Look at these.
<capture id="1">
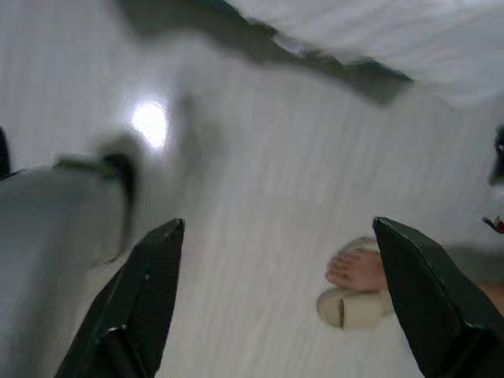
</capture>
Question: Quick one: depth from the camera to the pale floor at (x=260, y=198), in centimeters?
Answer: 62.4 cm or so.

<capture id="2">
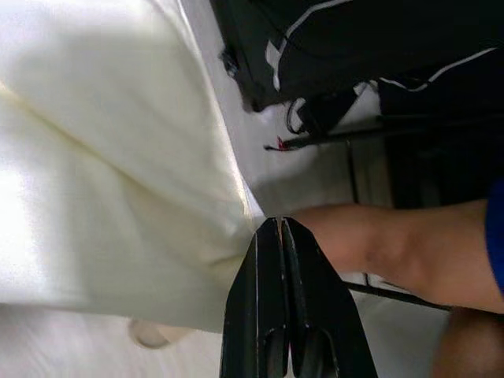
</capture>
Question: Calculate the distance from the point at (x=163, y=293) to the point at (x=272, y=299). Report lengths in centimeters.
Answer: That's roughly 5.1 cm.

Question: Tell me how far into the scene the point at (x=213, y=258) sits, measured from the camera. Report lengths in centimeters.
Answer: Maybe 10.3 cm.

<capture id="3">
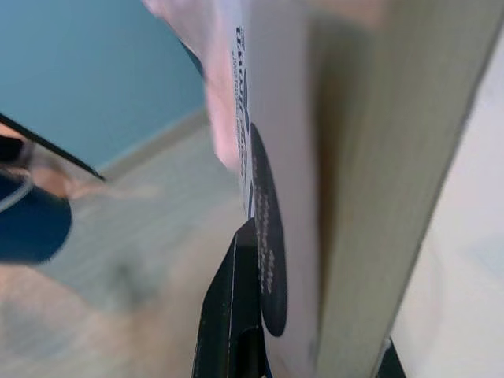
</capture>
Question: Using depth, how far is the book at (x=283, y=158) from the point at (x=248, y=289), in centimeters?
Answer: It's about 3.3 cm.

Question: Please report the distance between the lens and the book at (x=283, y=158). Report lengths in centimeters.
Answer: Around 5.1 cm.

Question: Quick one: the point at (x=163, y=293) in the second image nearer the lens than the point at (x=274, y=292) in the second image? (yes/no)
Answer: No

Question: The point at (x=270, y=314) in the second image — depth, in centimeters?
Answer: It's 6.8 cm away.

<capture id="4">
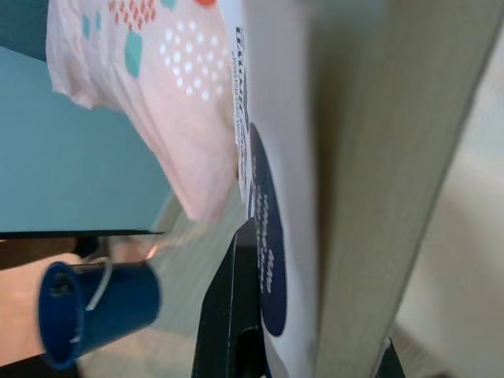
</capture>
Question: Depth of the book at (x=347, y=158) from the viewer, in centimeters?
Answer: Somewhere near 4.3 cm.

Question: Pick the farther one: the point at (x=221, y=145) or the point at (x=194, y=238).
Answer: The point at (x=194, y=238) lies farther out.

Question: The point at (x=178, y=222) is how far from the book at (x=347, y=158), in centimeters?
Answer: About 113.8 cm.

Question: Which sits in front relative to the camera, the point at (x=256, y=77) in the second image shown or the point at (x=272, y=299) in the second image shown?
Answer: The point at (x=272, y=299) in the second image shown is in front.

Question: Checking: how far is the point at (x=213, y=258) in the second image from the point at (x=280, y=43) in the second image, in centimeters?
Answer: Estimated: 59.5 cm.

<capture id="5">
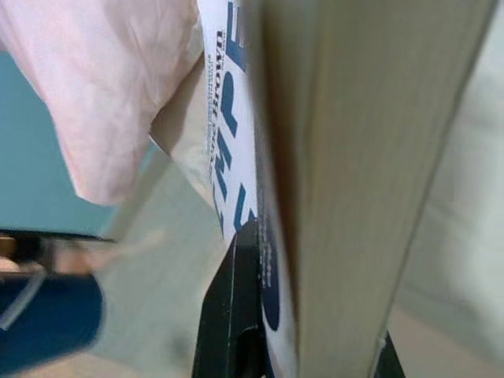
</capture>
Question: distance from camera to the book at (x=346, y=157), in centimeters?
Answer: That's 3.7 cm.

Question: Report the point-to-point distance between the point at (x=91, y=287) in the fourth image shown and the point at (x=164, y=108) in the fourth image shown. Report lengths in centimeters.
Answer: Close to 86.4 cm.

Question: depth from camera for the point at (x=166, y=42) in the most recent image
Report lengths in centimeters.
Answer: It's about 21.7 cm away.

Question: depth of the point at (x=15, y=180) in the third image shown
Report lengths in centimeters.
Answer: Roughly 88.2 cm.

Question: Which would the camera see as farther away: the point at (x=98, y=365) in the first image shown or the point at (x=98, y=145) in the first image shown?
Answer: The point at (x=98, y=145) in the first image shown is the farther one.

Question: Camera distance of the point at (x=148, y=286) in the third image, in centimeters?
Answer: It's about 86.6 cm away.

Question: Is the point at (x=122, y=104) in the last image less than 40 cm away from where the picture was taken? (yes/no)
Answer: Yes

